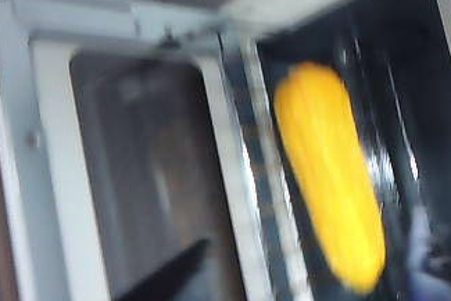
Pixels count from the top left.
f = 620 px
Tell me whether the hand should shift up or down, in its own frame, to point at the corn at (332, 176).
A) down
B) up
A) down
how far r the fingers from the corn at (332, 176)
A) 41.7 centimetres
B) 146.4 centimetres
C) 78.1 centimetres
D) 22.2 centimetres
D) 22.2 centimetres
